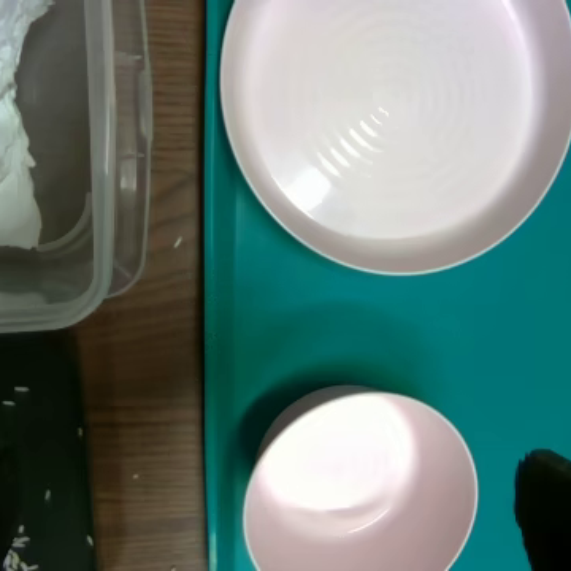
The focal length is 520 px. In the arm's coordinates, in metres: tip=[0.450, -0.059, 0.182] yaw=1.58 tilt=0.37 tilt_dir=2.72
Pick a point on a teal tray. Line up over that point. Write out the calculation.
Teal tray: at (502, 338)
Spot straight below the gripper: (214, 310)
Offset right in the image: about 0.170 m
Offset up in the image: about -0.020 m
Image right, in the arm's axes = (cos(yaw), sin(yaw)) = (cos(1.58), sin(1.58)) = (-0.009, 1.000)
Image up, in the arm's axes = (-sin(yaw), cos(yaw)) = (-1.000, -0.009)
Move = offset right * image right + offset up * image up = 0.170 * (-0.009, 1.000) + (-0.020) * (-1.000, -0.009) = (0.018, 0.170) m
New position = tip + move = (0.450, -0.059) + (0.018, 0.170) = (0.468, 0.111) m
Distance to move = sqrt(0.018^2 + 0.170^2) = 0.171 m
Lined up already (within 0.02 m)? 0.171 >= 0.02, so no
